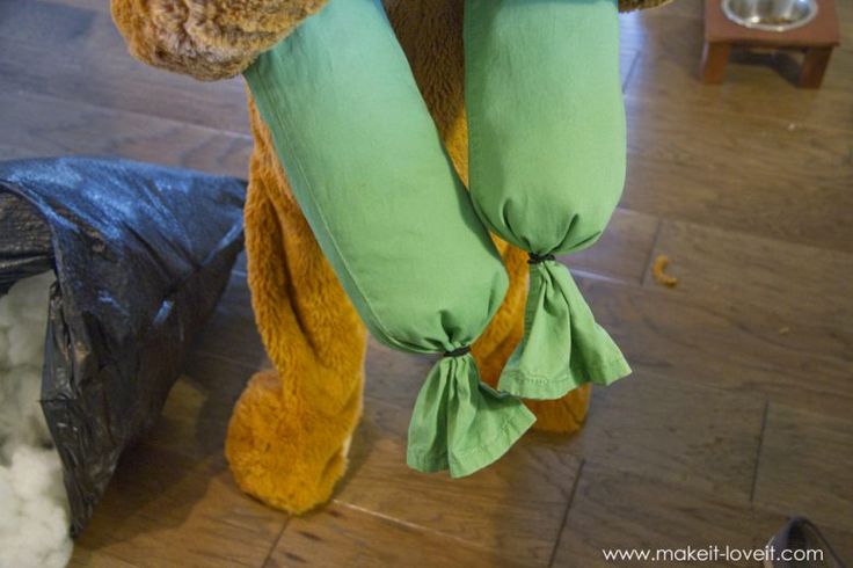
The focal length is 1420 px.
Measure the width of the furry paw located at [286, 445] from the image.
[A] 19.3 centimetres
[B] 27.2 centimetres
[C] 13.7 centimetres
[C] 13.7 centimetres
Width of the knotted green fabric located at [461, 420] greater than 18 centimetres?
[A] Yes
[B] No
[B] No
checking depth order, the knotted green fabric located at [461, 420] or the furry paw located at [286, 445] nearer the camera?
[A] the furry paw
[B] the knotted green fabric
[B] the knotted green fabric
